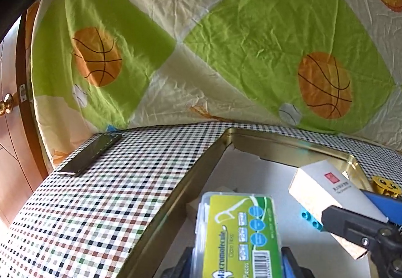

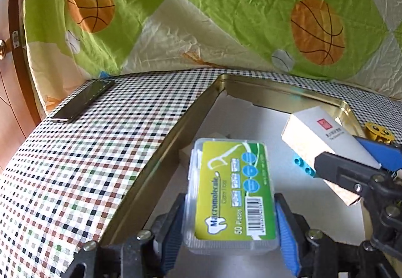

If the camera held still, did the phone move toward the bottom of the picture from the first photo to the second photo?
no
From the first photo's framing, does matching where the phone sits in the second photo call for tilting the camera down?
yes
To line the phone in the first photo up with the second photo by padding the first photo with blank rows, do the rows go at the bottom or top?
bottom
